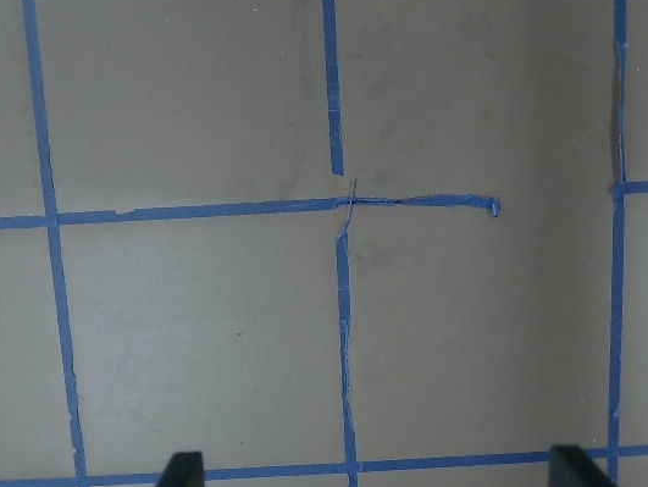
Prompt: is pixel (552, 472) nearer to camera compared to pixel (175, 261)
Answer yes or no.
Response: yes

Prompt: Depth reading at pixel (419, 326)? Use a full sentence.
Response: In camera coordinates, pixel (419, 326) has a depth of 49.4 centimetres.

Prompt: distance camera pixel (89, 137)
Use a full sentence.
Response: Looking through the camera, pixel (89, 137) is about 47.8 centimetres away.

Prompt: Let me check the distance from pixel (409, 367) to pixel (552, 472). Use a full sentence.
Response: The distance of pixel (409, 367) from pixel (552, 472) is about 36.0 centimetres.

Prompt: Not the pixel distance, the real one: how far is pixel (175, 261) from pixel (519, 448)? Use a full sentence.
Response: A string stretched from pixel (175, 261) to pixel (519, 448) would measure 34.9 centimetres.

